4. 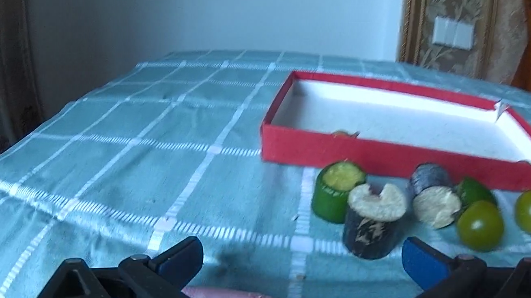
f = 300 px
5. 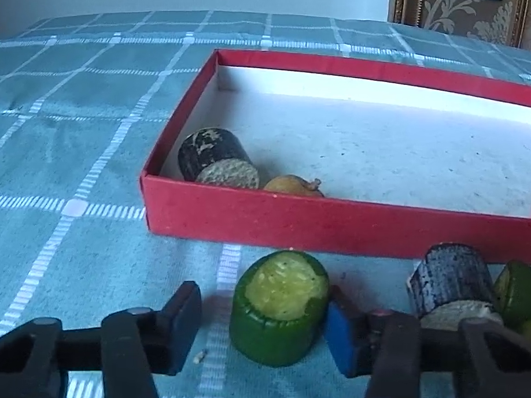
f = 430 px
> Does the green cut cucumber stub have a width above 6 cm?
no
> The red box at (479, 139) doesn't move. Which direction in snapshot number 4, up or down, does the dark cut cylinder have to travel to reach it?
up
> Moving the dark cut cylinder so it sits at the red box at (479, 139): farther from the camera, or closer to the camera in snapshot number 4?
farther
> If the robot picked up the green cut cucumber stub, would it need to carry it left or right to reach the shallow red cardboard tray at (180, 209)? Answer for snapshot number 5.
left
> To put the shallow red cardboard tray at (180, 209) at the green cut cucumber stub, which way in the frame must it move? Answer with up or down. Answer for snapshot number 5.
down
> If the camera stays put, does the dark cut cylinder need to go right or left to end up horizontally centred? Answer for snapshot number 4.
left
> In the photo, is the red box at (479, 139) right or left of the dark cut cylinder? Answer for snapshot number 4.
right
